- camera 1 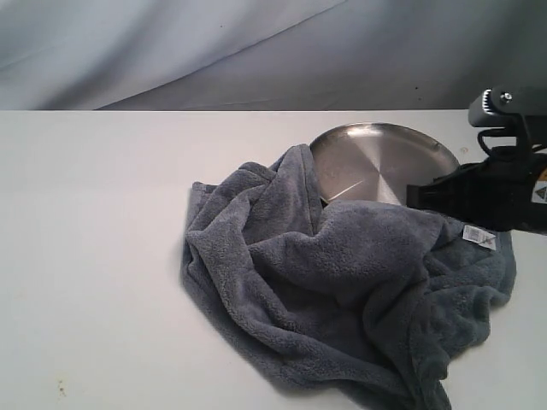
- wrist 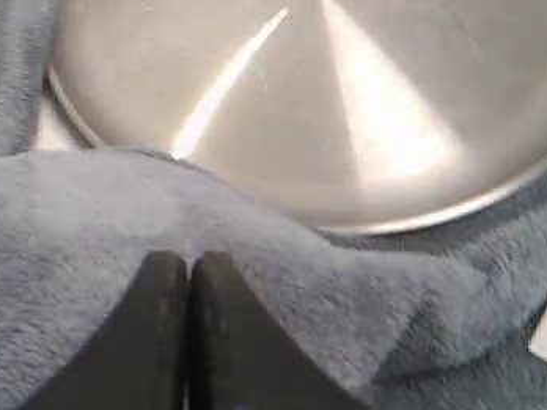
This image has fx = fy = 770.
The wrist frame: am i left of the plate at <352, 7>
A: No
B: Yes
B
